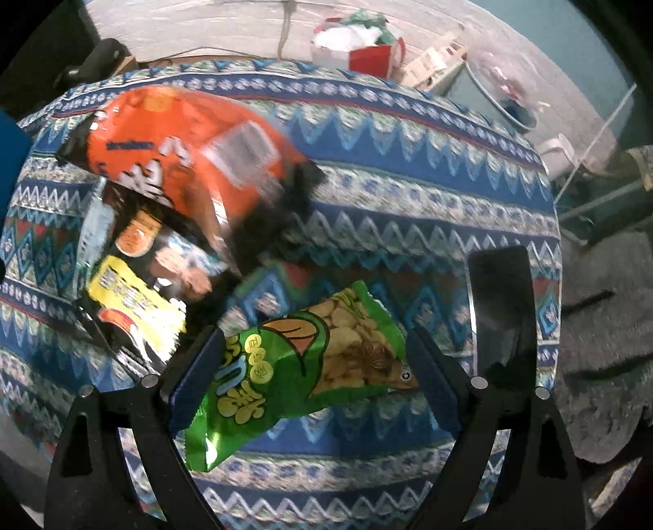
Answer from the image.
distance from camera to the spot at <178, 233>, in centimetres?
Its depth is about 12.9 cm.
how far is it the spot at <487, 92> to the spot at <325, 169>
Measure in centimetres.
~49.4 cm
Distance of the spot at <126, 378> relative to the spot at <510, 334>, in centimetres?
29.7 cm or so.
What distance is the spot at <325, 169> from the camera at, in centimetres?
16.9 cm, roughly.
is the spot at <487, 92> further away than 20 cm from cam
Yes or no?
yes
